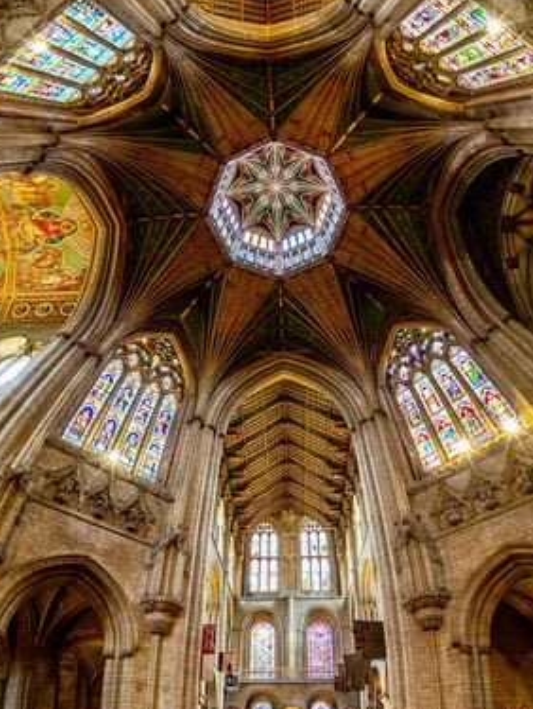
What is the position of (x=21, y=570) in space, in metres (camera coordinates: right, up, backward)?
(-6.07, -5.38, -14.14)

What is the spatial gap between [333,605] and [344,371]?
52.7 feet

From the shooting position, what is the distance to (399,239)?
66.2 ft

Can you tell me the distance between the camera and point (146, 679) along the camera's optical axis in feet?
48.8

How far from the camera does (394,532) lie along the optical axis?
17496 millimetres

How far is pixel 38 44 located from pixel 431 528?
51.2 feet

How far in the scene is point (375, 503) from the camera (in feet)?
60.1

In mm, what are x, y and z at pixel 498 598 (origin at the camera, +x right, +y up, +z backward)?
(6175, -6555, -15337)

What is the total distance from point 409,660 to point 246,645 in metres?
18.2

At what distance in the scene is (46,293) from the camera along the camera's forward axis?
818 inches

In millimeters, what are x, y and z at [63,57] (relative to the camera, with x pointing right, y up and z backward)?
(-4713, 6715, -14799)

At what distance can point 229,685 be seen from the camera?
27.5 metres

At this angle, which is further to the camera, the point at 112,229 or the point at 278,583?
the point at 278,583

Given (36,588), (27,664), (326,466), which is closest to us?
(36,588)

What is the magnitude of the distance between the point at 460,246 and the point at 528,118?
5.56 metres

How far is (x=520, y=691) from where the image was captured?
18179 millimetres

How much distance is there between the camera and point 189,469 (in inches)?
756

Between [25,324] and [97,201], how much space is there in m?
4.85

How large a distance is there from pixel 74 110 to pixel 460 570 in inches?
626

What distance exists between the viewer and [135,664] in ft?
49.1

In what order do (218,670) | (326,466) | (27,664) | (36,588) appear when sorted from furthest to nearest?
(326,466)
(218,670)
(27,664)
(36,588)

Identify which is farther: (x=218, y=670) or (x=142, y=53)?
(x=218, y=670)
